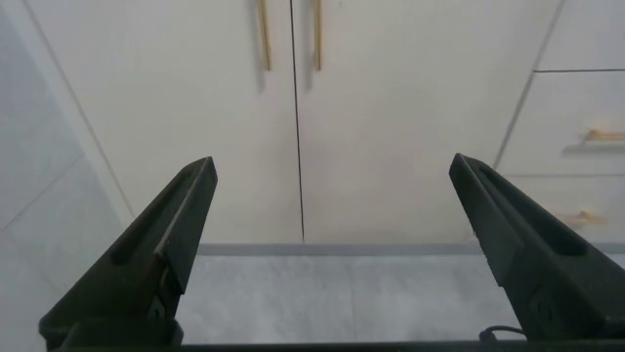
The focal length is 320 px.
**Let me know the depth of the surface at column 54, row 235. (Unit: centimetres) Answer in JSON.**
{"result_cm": 58.1}

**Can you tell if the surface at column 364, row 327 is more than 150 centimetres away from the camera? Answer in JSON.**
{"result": false}

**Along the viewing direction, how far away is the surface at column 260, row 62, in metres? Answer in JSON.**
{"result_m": 0.523}

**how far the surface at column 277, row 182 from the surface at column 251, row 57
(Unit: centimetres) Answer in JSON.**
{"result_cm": 26.2}

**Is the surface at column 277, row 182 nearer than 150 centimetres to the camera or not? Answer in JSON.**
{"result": true}

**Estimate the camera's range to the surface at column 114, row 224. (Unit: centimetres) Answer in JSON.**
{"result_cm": 73.8}

